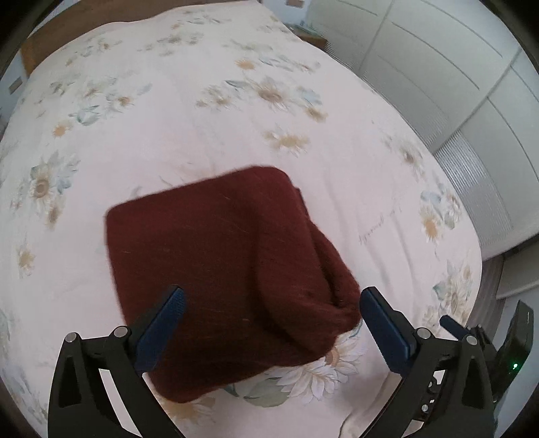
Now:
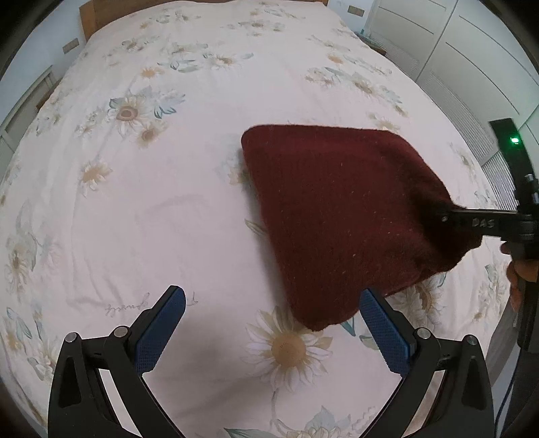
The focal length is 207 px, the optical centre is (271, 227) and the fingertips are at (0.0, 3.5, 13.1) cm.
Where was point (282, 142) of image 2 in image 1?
[130, 224]
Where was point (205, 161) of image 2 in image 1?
[89, 241]
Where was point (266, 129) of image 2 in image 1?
[117, 211]
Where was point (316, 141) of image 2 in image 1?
[160, 214]
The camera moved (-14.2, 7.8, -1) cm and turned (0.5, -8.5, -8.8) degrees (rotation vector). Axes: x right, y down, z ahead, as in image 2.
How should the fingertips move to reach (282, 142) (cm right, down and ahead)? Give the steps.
Same point in image 1: (130, 224)
Lens distortion: too large to triangulate
Depth ≈ 23.7 cm
Right of the camera ≈ 1.4 cm
Down from the camera ≈ -10.4 cm
From the fingertips = (right, down, depth) − fingertips = (1.4, -10.4, 23.7) − (0.0, 3.5, 13.1) = (1.4, -13.9, 10.6) cm
Would closing now pinch that exact spot? no
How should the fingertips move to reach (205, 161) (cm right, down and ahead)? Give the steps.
Same point in image 1: (89, 241)
Lens distortion: too large to triangulate
Depth ≈ 26.3 cm
Right of the camera ≈ -8.9 cm
Down from the camera ≈ -9.0 cm
From the fingertips = (right, down, depth) − fingertips = (-8.9, -9.0, 26.3) − (0.0, 3.5, 13.1) = (-8.9, -12.5, 13.2) cm
Would closing now pinch that exact spot? no
